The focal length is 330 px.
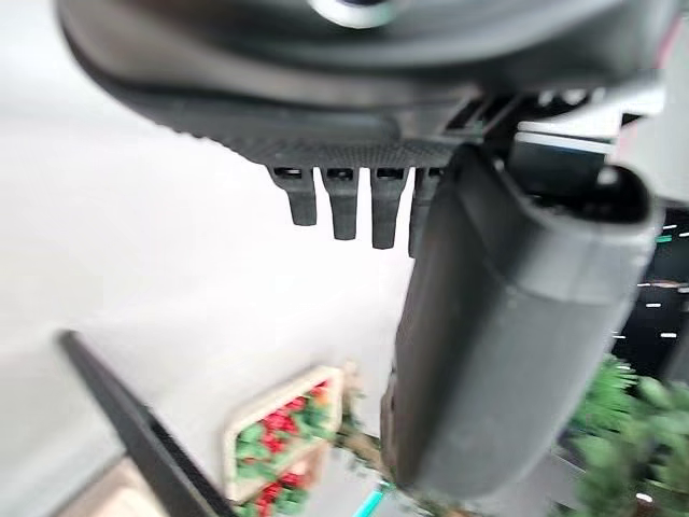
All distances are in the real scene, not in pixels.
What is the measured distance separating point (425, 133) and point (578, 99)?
26mm

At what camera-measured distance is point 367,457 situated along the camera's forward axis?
50.64 inches

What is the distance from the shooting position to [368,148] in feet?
0.24

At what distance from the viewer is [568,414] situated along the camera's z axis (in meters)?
0.07

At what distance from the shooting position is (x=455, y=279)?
0.233ft

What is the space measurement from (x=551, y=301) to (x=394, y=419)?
5.6 centimetres

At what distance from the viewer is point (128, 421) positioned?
459 mm

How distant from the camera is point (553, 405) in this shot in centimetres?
7.1

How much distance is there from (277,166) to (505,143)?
60 millimetres

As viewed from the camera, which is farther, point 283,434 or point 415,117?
point 283,434

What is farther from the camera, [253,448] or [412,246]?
[253,448]

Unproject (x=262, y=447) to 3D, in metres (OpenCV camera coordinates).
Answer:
(-0.305, 0.536, 0.985)

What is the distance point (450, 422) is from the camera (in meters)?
0.08

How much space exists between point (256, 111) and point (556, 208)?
0.06m

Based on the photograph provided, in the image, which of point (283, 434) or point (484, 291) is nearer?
point (484, 291)

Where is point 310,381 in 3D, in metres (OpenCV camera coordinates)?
(-0.191, 0.407, 1.184)

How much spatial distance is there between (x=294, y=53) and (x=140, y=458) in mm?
541

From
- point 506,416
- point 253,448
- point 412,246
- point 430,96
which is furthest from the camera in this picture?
point 253,448

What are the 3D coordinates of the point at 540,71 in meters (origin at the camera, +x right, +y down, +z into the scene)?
(0.025, -0.028, 0.048)

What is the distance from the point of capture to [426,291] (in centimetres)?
8.0

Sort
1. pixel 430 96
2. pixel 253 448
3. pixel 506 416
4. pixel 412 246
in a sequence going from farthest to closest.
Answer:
pixel 253 448 → pixel 412 246 → pixel 506 416 → pixel 430 96

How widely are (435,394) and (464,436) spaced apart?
0.01 meters

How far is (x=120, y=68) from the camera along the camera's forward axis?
4.9 cm
